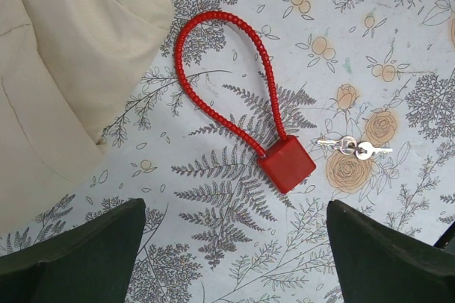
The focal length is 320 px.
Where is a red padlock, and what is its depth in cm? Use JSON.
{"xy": [286, 163], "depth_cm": 23.2}
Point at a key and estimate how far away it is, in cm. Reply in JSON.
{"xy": [365, 150], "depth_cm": 25.6}
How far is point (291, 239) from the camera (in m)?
0.265
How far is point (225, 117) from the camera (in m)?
0.231
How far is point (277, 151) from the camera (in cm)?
23.0
